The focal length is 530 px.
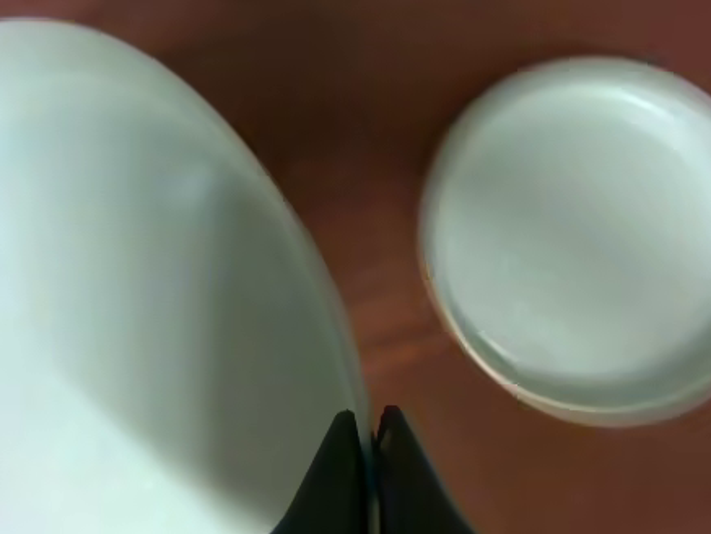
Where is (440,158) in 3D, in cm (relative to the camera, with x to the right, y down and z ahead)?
(4.8, -6.1, 29.9)

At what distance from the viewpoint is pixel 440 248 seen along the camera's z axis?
0.28 meters

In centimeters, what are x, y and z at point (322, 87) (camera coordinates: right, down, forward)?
(-1.9, -10.6, 31.1)

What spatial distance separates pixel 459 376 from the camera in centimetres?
29.2

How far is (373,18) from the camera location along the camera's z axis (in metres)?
0.31

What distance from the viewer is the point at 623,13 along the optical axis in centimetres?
30.9

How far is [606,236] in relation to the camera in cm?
29.0

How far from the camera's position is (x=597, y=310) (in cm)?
28.8

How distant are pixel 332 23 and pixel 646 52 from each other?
0.19 metres

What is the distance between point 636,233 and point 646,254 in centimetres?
1.3

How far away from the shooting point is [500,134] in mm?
287

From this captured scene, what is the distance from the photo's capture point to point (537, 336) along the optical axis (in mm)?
287

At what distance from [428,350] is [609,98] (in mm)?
169

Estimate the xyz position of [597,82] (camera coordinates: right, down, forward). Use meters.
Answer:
(0.131, -0.100, 0.283)

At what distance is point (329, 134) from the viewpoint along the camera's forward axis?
30.8 centimetres

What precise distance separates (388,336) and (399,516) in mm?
232

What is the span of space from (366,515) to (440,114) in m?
0.27

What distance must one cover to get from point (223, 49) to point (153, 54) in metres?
0.04
